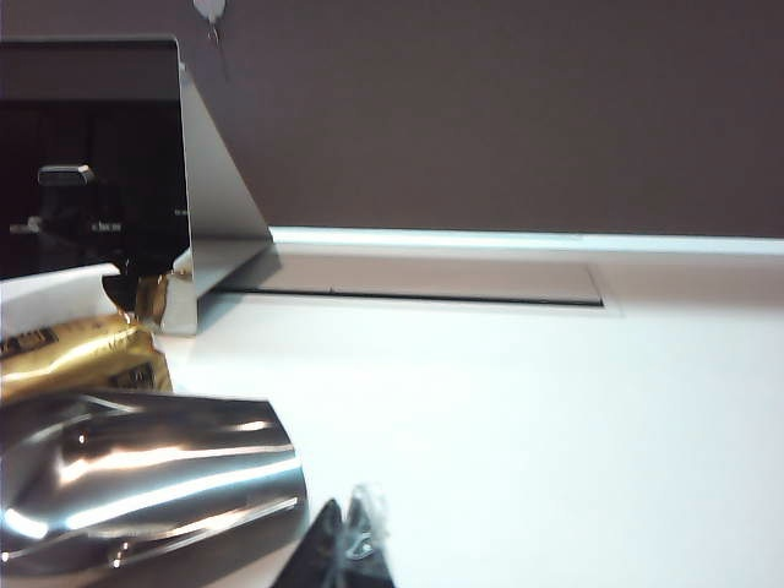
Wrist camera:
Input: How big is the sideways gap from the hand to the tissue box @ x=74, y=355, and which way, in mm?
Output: left by 186mm
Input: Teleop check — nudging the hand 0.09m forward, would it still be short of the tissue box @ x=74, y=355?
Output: yes
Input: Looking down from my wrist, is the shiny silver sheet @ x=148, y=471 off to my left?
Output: yes
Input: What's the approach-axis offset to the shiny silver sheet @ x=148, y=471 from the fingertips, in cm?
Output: about 12.7cm
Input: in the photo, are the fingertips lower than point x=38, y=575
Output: no
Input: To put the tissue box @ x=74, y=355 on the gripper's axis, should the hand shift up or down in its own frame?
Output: down
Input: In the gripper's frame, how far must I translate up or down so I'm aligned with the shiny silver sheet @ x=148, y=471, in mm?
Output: down by 140mm
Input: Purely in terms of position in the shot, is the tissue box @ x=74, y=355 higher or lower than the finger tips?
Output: higher
